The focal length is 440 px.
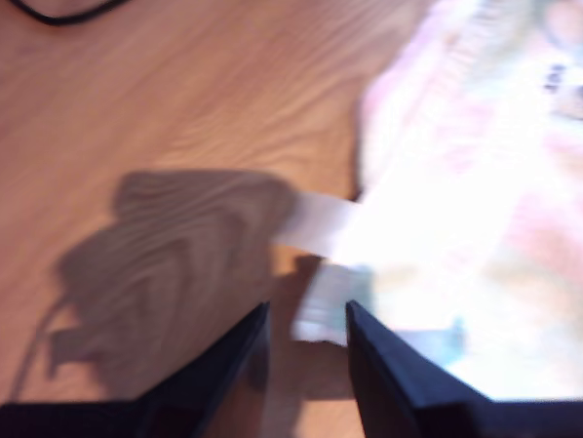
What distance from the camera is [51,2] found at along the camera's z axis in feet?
0.857

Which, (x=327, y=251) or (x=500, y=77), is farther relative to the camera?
(x=500, y=77)

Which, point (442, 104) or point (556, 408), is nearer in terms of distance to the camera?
point (556, 408)

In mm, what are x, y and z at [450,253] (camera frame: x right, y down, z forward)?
(76, 16, 210)

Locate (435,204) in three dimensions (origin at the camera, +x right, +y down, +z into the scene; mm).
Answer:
(70, -7, 216)

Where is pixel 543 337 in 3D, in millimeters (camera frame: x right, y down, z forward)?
(114, 53, 200)

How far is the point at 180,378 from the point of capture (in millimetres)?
89

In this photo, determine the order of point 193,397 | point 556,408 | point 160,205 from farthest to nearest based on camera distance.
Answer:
point 160,205 → point 193,397 → point 556,408

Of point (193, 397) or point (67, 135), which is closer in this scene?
point (193, 397)

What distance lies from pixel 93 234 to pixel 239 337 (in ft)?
0.475

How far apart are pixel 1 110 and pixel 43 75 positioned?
0.096 ft

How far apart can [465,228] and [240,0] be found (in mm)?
180

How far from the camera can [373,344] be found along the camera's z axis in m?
0.102

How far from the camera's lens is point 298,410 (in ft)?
0.650

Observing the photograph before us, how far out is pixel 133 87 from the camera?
24.4cm

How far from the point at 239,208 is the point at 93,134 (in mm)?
90

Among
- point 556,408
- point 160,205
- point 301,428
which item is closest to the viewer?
point 556,408

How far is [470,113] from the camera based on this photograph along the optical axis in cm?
23.5

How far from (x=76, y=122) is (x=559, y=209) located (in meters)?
0.254

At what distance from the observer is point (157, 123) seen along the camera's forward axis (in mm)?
238

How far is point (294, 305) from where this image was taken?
0.210 meters

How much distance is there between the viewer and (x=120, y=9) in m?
0.258

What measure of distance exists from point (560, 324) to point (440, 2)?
0.183 meters
